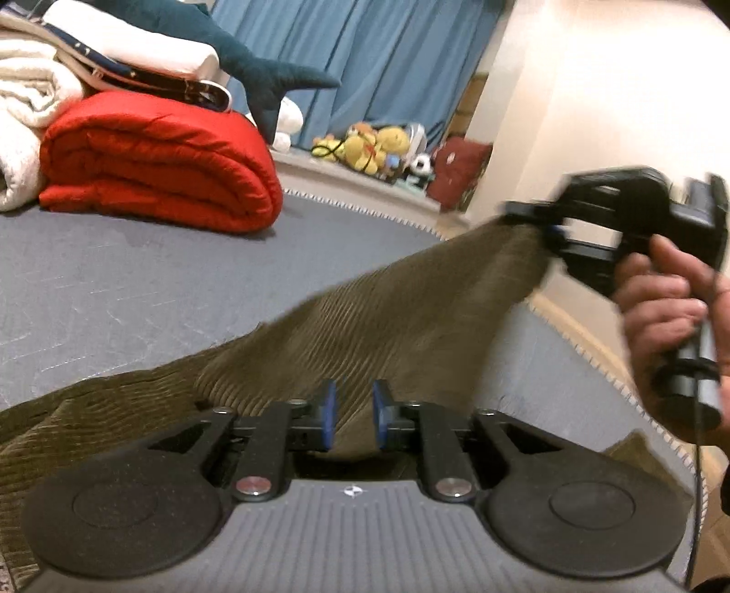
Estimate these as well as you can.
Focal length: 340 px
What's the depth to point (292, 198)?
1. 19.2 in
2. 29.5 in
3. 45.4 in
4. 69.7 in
3
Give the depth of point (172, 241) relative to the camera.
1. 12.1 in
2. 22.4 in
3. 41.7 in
2
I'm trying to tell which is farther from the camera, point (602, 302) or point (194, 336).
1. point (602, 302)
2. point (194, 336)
1
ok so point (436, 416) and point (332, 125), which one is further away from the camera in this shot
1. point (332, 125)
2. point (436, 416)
1
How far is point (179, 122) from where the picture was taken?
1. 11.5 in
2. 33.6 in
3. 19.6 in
3
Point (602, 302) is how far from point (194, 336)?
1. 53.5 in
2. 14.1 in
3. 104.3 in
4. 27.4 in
1
